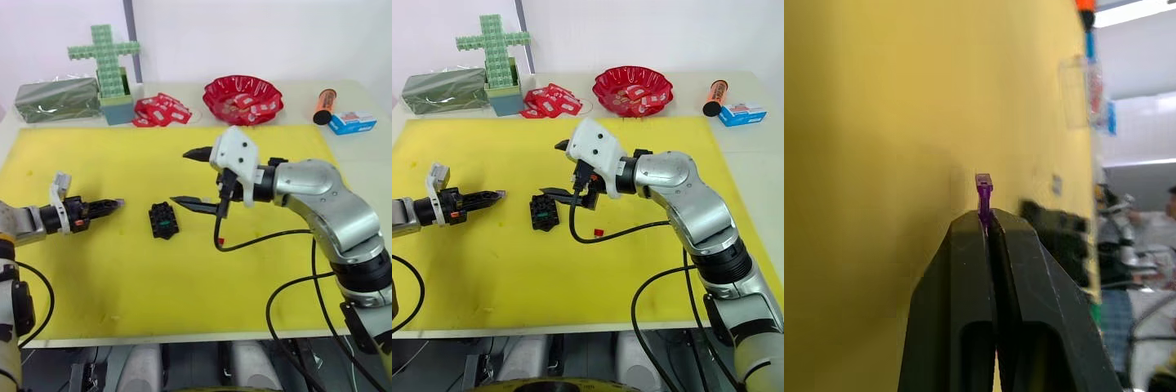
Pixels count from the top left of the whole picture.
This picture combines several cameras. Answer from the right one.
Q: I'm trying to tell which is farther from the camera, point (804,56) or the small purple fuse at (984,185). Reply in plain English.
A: Of the two, point (804,56) and the small purple fuse at (984,185), the farther is the small purple fuse at (984,185).
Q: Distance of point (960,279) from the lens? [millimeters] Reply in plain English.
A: The distance between the lens and point (960,279) is 64 mm.
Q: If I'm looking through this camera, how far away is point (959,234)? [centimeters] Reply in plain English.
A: Point (959,234) sits 7.6 cm from the camera.
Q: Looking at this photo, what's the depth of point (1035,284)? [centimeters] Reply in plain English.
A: The distance between the lens and point (1035,284) is 6.5 cm.
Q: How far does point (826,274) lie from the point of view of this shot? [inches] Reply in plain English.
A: Point (826,274) lies at roughly 2.8 in from the camera.
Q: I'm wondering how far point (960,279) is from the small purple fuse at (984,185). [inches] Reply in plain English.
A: Going straight from the small purple fuse at (984,185) to point (960,279) covers 1.4 in.
